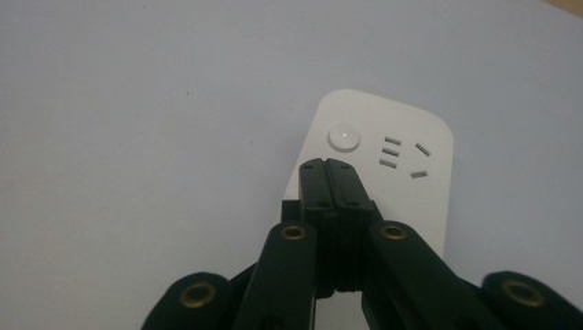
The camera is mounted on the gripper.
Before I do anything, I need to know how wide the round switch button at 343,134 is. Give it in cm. 1.3cm
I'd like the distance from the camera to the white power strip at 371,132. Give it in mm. 139mm
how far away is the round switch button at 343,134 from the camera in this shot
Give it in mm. 135mm
